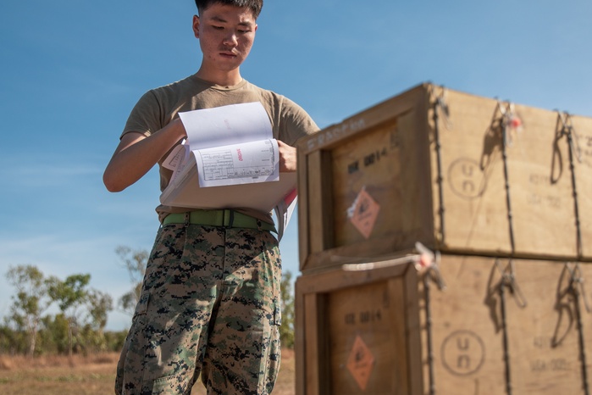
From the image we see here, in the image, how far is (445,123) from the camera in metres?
1.97

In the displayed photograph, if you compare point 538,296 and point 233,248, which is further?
point 233,248

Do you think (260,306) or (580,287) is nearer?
(580,287)

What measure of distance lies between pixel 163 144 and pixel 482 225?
54.1 inches

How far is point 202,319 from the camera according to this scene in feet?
9.19

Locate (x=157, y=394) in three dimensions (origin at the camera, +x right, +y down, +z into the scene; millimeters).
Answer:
(-535, 760, 2659)

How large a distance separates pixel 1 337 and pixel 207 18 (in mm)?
34864

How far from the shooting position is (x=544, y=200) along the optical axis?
6.87 feet

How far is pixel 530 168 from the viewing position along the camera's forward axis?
2.10 meters

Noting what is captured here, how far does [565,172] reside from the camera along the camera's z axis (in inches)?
85.3

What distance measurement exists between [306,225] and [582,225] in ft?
3.07

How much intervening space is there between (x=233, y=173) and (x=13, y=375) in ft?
57.6

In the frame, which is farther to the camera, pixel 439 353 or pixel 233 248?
pixel 233 248

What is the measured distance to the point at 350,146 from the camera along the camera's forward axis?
236cm

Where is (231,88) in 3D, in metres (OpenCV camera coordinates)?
(-0.30, -0.50, 3.17)

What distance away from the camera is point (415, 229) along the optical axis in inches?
76.2

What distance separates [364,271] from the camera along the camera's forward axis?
2060 mm

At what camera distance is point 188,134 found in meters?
2.63

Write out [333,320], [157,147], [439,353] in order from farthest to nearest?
[157,147] → [333,320] → [439,353]

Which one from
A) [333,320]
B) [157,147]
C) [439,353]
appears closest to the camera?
[439,353]

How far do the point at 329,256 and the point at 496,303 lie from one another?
1.95 ft

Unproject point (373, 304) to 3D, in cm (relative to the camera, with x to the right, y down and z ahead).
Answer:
(24, 33, 207)

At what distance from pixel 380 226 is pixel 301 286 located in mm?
405
